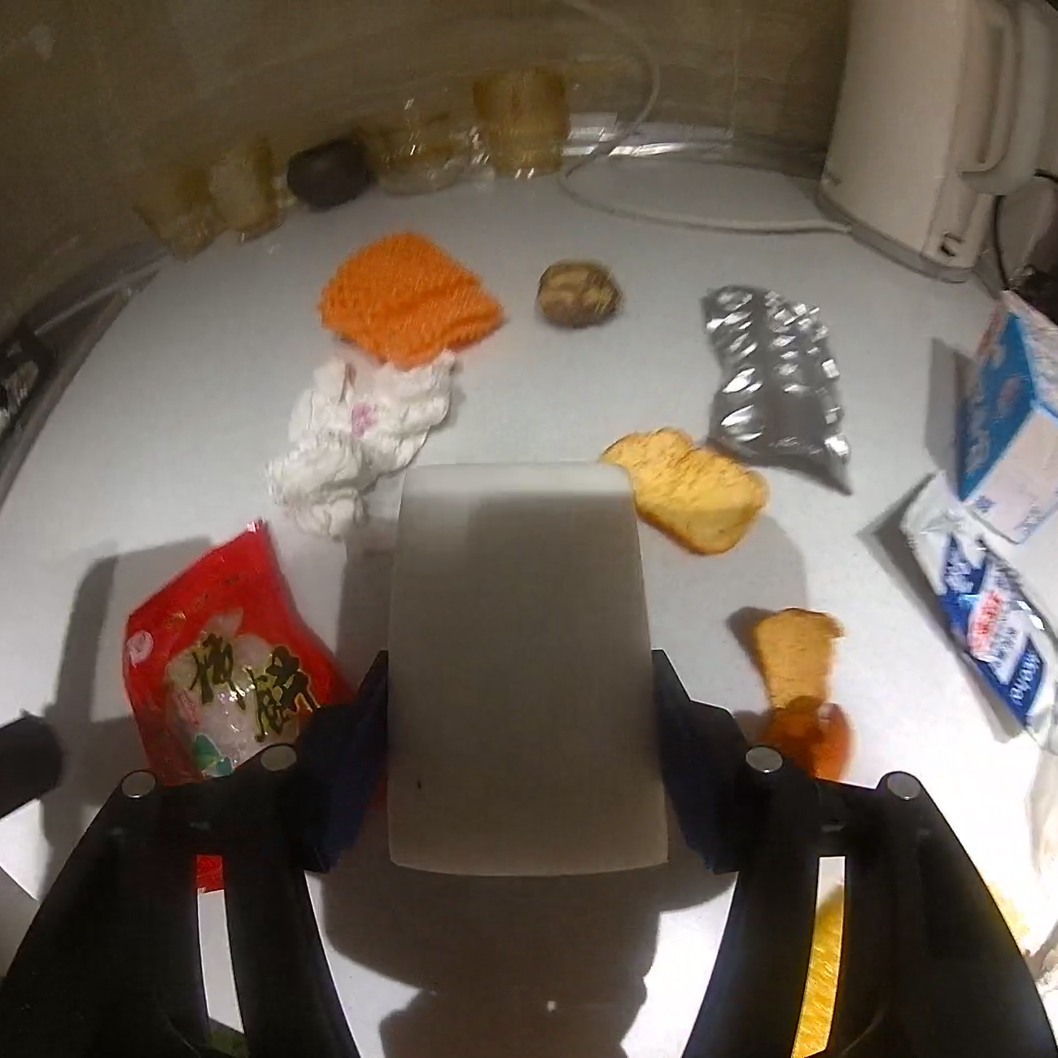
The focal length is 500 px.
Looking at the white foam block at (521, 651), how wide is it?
Roughly 5.9 centimeters.
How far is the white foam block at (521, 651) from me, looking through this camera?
Roughly 11.0 centimeters.
